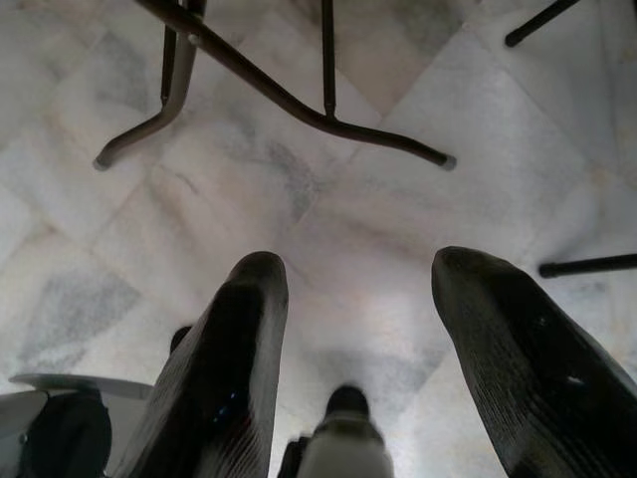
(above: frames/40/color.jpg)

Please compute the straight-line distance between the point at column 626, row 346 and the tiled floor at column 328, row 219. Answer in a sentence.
The real-world distance between the point at column 626, row 346 and the tiled floor at column 328, row 219 is approximately 49.4 cm.
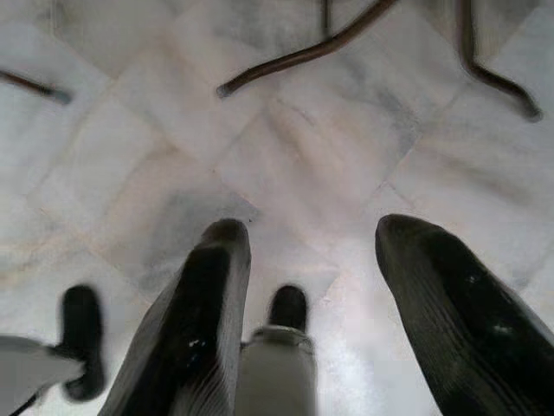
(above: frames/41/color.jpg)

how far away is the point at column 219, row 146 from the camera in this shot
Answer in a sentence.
The point at column 219, row 146 lies at roughly 66.5 cm from the camera.
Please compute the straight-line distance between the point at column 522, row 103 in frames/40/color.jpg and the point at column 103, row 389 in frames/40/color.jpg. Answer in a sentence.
Taking depth into account, the point at column 522, row 103 in frames/40/color.jpg and the point at column 103, row 389 in frames/40/color.jpg are 72.8 cm apart.
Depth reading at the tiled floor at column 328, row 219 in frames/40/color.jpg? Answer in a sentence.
Measured from the camera, the tiled floor at column 328, row 219 in frames/40/color.jpg is 66.7 cm away.
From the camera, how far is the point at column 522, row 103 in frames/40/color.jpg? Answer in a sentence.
From the lens, the point at column 522, row 103 in frames/40/color.jpg is about 68.1 cm away.
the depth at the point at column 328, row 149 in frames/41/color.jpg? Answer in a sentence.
The distance between the camera and the point at column 328, row 149 in frames/41/color.jpg comes out to 66.1 cm.
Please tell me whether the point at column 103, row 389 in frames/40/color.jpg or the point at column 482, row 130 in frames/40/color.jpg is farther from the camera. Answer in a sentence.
Checking the point at column 103, row 389 in frames/40/color.jpg against the point at column 482, row 130 in frames/40/color.jpg, the farther from the camera turns out to be the point at column 482, row 130 in frames/40/color.jpg.
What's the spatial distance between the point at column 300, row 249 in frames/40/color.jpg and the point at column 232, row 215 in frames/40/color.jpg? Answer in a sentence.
The point at column 300, row 249 in frames/40/color.jpg and the point at column 232, row 215 in frames/40/color.jpg are 12.9 cm apart.
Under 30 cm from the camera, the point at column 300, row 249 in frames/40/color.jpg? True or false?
False
